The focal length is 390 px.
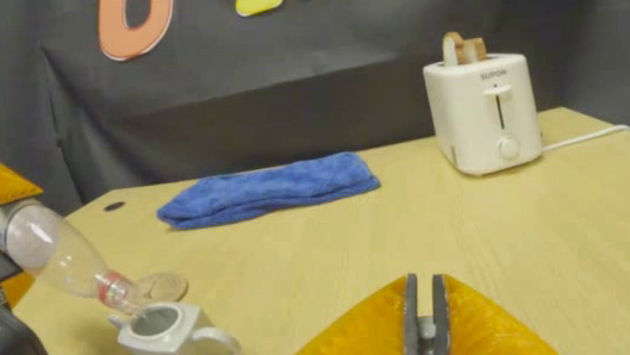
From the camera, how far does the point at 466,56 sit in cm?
52.1

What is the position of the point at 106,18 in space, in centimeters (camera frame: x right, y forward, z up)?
(-62.0, 90.5, 45.9)

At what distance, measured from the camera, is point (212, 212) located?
58.7 centimetres

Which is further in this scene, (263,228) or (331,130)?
(331,130)

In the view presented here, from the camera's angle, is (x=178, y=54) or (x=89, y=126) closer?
(x=178, y=54)

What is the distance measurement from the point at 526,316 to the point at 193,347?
0.703 ft

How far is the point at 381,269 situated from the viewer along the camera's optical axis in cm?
35.3

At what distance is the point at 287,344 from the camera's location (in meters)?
0.274

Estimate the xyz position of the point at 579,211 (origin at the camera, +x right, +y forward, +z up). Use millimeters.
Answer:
(256, 324, -45)

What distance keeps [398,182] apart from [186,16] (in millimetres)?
668

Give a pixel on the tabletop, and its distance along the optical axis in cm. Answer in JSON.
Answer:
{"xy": [616, 242], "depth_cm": 25.1}

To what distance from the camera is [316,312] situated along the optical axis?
0.311 meters

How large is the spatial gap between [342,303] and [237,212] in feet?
0.996

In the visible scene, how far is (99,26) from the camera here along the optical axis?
3.018 ft

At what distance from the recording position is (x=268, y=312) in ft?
1.073

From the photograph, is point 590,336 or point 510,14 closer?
point 590,336

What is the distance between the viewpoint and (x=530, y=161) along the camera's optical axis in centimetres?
48.7

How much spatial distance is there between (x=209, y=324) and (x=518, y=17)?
0.723 meters
